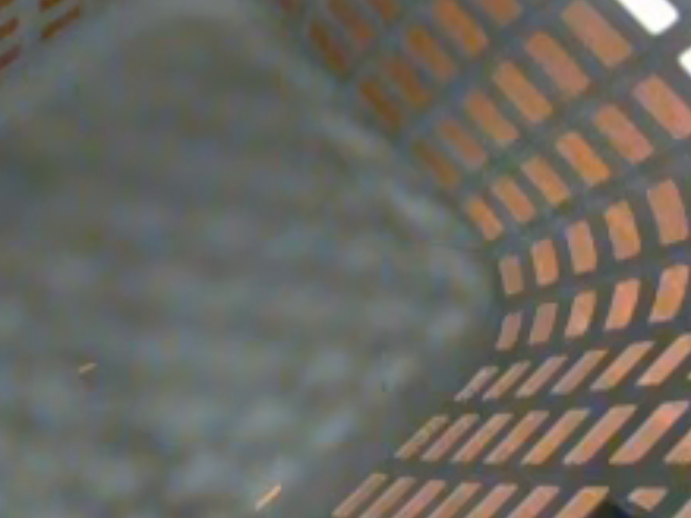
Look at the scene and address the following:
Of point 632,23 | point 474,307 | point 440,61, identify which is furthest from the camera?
point 474,307

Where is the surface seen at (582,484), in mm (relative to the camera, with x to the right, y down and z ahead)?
(63, 63, 317)

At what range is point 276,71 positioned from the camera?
48.9 centimetres

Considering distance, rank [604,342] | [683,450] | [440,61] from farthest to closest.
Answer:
1. [440,61]
2. [604,342]
3. [683,450]

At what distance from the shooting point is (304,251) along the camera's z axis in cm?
47.2

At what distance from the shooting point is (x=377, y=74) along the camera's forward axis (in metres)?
0.46

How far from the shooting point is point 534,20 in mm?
381

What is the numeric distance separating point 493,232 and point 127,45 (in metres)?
0.18

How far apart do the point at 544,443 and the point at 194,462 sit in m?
0.15

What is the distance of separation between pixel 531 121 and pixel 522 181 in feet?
0.11

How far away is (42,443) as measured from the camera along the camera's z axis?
415mm

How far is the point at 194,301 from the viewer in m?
0.45

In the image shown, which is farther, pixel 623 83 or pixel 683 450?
pixel 623 83

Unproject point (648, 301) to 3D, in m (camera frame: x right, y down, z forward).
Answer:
(0.100, 0.014, 0.390)

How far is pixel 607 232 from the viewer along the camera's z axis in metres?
0.42

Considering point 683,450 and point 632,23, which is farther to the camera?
point 632,23

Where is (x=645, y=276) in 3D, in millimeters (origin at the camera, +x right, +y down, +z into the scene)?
(101, 5, 399)

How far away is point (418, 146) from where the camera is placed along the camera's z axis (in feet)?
1.57

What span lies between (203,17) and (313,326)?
0.507 feet

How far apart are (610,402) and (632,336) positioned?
0.120ft

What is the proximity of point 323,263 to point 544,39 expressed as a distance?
143 mm

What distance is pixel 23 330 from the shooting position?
1.390 feet

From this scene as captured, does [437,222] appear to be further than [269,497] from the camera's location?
Yes
